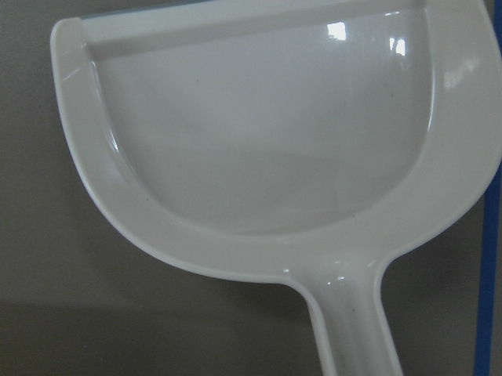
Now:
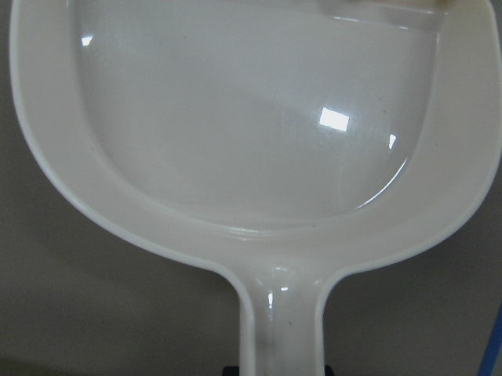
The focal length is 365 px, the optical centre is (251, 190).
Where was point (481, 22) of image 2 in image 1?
out of view
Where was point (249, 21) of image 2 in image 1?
out of view
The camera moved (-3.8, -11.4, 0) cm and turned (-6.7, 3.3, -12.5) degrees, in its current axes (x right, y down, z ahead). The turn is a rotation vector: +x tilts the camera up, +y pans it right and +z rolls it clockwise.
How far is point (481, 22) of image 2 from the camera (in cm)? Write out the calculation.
In image 1: out of view, so can't triangulate
Depth by eye ~ 20.0 cm
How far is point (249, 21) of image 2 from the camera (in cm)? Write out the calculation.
In image 1: out of view, so can't triangulate
Depth by eye ~ 20.5 cm
